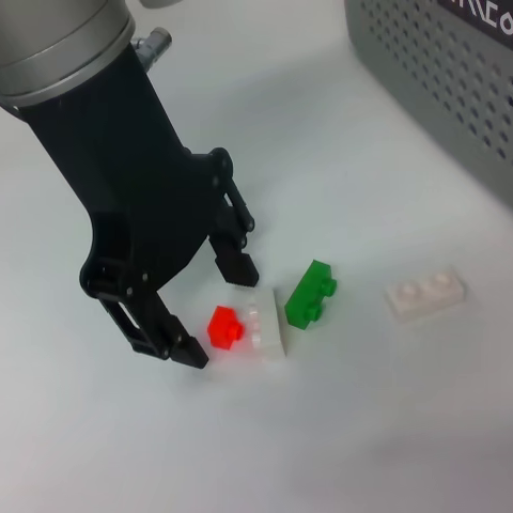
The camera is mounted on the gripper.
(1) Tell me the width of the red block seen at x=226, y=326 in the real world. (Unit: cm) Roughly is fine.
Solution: 2 cm
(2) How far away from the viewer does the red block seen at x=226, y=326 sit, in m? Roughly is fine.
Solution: 0.32 m
